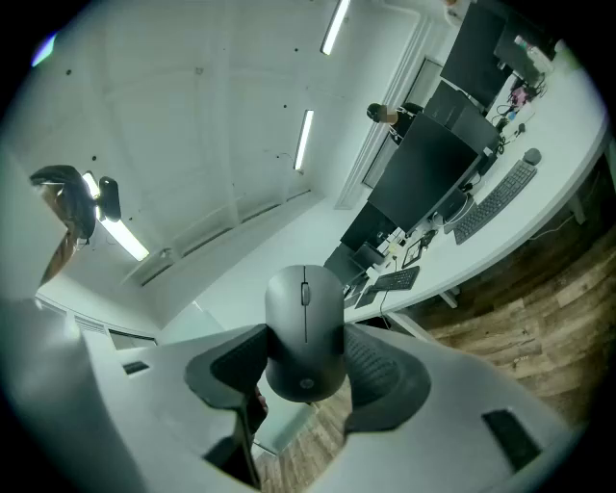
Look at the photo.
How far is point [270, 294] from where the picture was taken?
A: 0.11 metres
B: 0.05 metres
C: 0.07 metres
A
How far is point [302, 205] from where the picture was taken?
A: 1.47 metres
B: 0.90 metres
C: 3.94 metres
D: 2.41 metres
C
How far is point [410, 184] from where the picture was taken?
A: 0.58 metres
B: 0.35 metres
A
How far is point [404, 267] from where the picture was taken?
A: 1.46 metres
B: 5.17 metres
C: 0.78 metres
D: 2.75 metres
C
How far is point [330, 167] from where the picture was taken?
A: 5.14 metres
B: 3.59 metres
B
